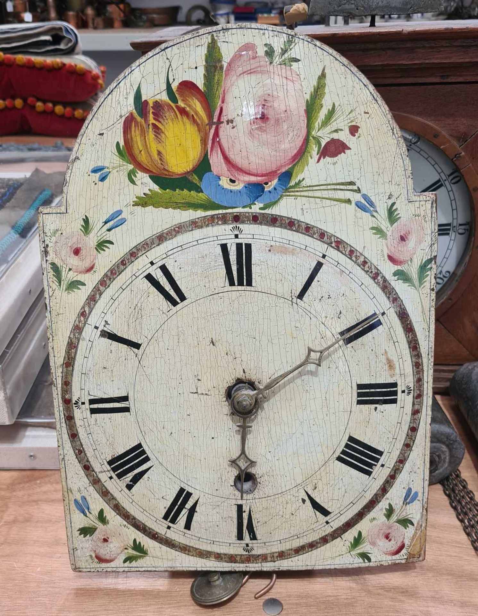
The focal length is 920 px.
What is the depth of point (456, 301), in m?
0.757
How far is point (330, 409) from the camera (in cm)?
59.4
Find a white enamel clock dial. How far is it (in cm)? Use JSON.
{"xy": [239, 302], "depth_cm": 58.1}
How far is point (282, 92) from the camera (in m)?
0.555
